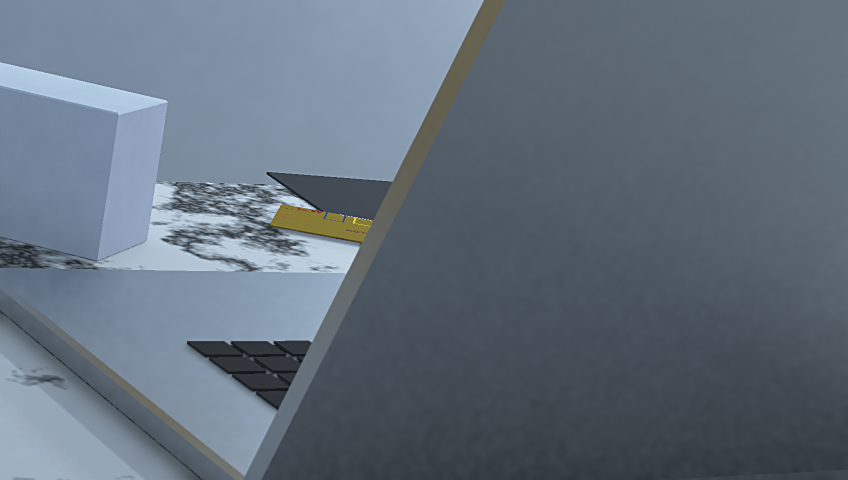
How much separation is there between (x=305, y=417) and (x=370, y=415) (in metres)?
0.02

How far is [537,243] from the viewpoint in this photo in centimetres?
63.5

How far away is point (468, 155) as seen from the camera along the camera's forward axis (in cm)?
59.4

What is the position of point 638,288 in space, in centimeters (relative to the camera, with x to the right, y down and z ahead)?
(6.9, 1.5, 67.3)

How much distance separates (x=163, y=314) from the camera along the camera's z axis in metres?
0.84

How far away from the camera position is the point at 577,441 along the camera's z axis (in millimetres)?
720

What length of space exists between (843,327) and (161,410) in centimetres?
24.0

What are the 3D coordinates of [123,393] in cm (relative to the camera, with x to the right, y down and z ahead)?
(-10.6, 5.4, 74.4)

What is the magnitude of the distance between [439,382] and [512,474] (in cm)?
6.9

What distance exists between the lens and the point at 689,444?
0.75 m

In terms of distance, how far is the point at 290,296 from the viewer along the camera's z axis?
0.90m

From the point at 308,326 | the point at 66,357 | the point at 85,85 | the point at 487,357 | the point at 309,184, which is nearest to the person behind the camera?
the point at 487,357

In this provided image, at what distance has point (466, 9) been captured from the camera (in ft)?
5.27

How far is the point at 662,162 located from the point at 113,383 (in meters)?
0.23

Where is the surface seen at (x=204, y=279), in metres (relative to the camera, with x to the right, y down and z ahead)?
(-0.094, 0.017, 0.901)

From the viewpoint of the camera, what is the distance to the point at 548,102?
0.59 meters

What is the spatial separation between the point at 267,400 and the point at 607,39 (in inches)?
8.98

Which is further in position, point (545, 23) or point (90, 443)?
point (90, 443)

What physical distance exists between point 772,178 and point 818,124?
0.90 inches

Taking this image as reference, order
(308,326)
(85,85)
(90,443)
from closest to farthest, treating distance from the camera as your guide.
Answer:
(90,443) → (308,326) → (85,85)

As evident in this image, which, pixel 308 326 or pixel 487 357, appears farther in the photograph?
pixel 308 326

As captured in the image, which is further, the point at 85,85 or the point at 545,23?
the point at 85,85

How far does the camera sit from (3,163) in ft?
3.13
